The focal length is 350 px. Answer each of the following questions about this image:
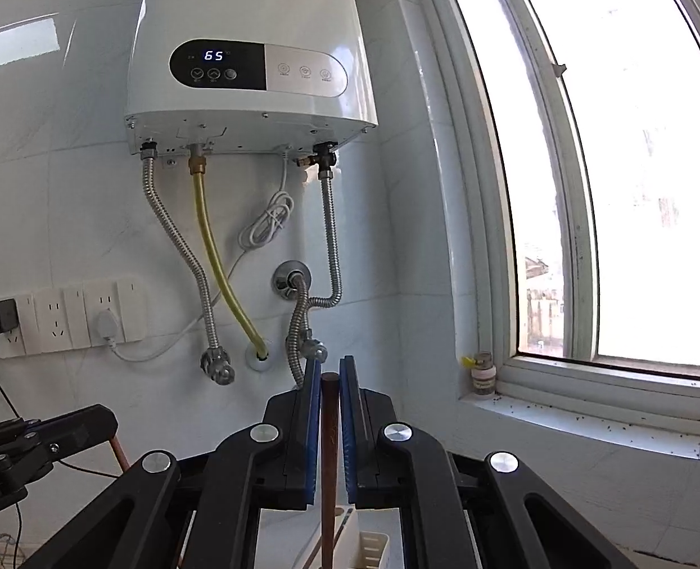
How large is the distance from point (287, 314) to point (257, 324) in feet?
0.17

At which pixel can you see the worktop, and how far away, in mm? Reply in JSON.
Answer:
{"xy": [284, 546], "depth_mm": 470}

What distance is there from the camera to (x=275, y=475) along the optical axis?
0.217 ft

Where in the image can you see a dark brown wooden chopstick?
(329, 518)

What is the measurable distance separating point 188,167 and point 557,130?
1.929ft

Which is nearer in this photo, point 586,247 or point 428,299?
point 586,247

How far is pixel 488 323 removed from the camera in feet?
1.90

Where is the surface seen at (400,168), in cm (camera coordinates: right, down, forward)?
(9.7, -21.7, 62.2)

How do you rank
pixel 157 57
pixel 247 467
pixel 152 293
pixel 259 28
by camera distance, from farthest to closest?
pixel 152 293 → pixel 259 28 → pixel 157 57 → pixel 247 467

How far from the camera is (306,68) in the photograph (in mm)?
387

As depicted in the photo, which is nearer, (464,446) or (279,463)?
(279,463)

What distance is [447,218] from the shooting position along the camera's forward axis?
55.4cm

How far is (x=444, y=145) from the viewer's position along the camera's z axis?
553 mm

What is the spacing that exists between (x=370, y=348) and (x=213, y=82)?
52.0 centimetres

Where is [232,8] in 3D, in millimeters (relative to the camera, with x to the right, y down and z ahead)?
(-147, -366, 328)

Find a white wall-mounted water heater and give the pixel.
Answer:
[251,34]

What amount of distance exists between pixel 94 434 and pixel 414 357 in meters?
0.59

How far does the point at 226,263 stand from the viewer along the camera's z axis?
19.75 inches

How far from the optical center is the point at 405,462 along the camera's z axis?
0.239 ft

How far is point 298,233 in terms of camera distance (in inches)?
22.35
